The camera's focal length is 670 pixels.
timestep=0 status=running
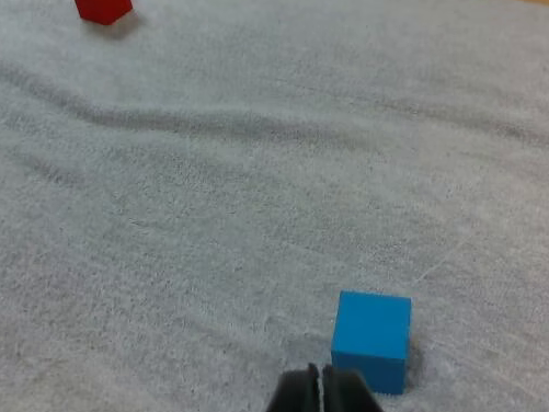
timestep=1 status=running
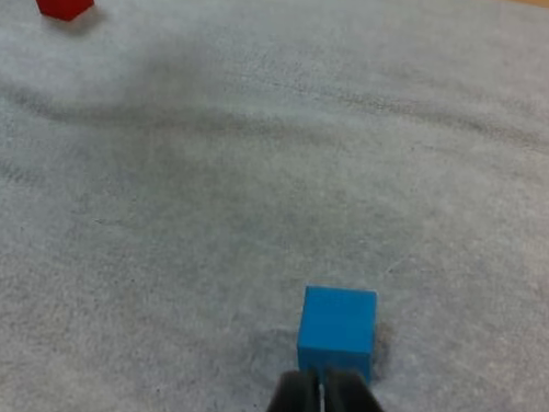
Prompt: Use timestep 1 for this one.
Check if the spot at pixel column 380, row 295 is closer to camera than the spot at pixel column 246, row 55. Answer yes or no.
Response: Yes

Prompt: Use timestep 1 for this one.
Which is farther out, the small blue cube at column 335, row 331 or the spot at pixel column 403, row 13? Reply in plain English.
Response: The spot at pixel column 403, row 13 is the farther one.

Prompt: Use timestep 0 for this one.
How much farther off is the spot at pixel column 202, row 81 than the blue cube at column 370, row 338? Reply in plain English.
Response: The spot at pixel column 202, row 81 is farther by 228 millimetres.

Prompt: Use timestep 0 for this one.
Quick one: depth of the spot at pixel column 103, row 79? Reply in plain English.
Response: Estimated at 598 millimetres.

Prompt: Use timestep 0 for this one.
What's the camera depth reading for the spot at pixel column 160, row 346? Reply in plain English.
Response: Around 398 millimetres.

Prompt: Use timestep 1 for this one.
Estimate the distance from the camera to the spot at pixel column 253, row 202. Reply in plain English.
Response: About 468 millimetres from the camera.

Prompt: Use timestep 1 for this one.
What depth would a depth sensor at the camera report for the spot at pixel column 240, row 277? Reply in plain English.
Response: Maybe 423 millimetres.

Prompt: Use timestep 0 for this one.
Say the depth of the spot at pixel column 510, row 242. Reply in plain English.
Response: The camera is 428 millimetres from the spot at pixel column 510, row 242.

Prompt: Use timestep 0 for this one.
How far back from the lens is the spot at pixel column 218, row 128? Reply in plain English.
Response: Looks like 536 millimetres.

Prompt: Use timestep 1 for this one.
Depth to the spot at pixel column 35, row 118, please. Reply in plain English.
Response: Roughly 551 millimetres from the viewpoint.

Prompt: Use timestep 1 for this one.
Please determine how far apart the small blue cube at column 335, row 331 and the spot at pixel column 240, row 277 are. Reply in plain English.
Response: Approximately 89 millimetres.

